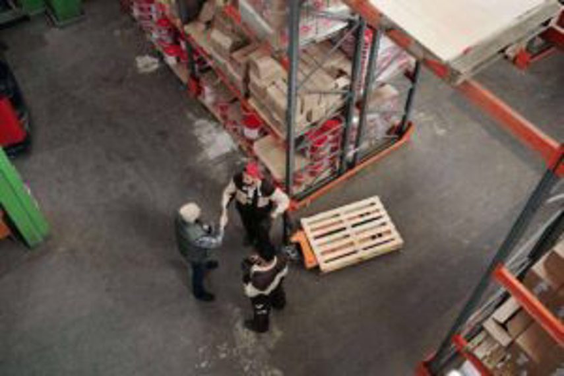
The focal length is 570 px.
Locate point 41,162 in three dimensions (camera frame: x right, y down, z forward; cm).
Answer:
(-389, -41, 913)

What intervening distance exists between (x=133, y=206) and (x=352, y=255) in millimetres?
3405

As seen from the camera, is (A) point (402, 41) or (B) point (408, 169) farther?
(B) point (408, 169)

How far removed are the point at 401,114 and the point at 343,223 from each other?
2069 millimetres

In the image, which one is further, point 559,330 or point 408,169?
point 408,169

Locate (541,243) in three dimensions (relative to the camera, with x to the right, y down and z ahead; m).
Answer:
(2.32, 0.50, 5.05)

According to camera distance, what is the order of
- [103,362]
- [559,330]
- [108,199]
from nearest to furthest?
1. [559,330]
2. [103,362]
3. [108,199]

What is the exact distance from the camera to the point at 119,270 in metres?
7.98

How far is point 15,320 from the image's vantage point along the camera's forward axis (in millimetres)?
7562

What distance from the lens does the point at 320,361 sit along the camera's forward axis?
7.16 meters

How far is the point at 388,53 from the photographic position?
741 centimetres

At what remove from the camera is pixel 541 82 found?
9.96 meters

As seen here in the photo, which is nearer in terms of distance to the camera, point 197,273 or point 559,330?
point 559,330

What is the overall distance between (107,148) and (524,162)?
6718mm

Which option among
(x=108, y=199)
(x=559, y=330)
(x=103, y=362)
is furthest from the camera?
(x=108, y=199)

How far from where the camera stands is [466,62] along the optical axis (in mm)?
4012

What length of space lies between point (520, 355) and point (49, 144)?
768 centimetres

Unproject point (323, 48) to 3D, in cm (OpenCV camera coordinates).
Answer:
(52, -175, 709)

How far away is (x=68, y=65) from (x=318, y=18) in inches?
242

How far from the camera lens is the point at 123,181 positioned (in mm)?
8906

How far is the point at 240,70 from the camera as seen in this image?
7.59 meters

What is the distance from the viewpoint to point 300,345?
7.29 meters

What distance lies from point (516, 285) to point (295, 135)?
11.3 ft
